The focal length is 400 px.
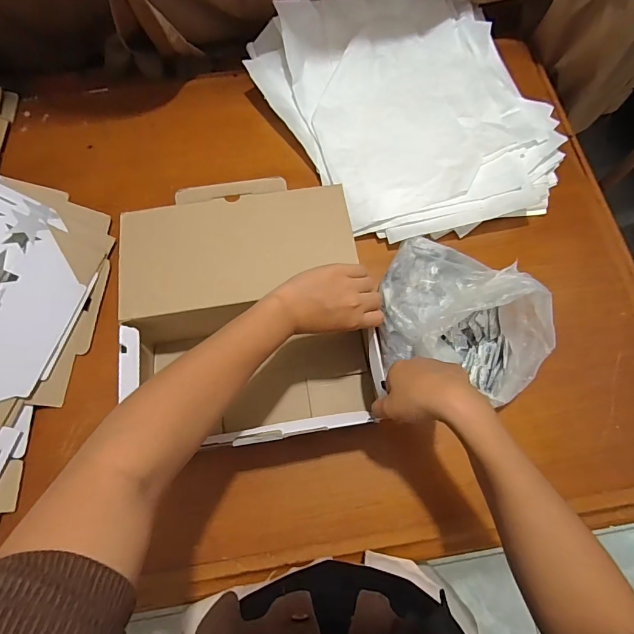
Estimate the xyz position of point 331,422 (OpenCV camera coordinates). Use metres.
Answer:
(0.015, 0.110, 0.415)

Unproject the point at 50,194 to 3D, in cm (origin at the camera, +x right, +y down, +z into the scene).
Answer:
(-36.6, -16.9, 54.6)

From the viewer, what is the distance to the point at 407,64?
0.642 m

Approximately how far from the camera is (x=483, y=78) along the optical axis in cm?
62.7

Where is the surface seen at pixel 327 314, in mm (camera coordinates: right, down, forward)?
(10, -3, 393)

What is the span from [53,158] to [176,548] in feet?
1.938

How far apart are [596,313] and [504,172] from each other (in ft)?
0.762

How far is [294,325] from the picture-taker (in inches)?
15.21

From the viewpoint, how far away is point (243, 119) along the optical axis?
0.654 meters

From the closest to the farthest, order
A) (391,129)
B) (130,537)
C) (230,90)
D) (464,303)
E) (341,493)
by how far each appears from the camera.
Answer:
1. (130,537)
2. (464,303)
3. (341,493)
4. (391,129)
5. (230,90)

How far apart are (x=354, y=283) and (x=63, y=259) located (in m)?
0.403

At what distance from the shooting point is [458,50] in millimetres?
642

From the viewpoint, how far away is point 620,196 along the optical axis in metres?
1.361

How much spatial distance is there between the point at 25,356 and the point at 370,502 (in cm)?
45.8

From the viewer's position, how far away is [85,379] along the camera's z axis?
0.538m

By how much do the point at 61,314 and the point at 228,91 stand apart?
450mm

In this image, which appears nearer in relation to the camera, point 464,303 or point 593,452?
point 464,303

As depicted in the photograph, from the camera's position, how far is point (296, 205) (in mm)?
499

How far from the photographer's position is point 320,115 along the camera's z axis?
1.996 feet

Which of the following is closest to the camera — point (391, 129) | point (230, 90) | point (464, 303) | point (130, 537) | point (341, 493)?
point (130, 537)

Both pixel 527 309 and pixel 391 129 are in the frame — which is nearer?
pixel 527 309

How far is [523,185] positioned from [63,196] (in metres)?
0.647

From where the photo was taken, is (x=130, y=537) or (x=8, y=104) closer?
(x=130, y=537)
